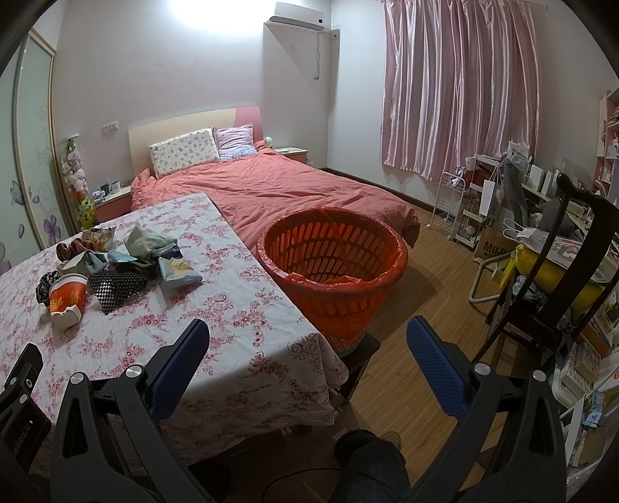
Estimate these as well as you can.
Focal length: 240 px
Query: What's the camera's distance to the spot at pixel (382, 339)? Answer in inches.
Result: about 42.7 in
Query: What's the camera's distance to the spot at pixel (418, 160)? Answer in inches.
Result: about 88.6 in
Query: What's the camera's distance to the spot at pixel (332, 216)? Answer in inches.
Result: about 21.7 in
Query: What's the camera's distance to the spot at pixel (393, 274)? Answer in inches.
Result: about 14.1 in
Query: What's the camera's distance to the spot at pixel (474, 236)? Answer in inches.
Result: about 68.6 in
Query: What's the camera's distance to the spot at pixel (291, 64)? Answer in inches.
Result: about 91.7 in
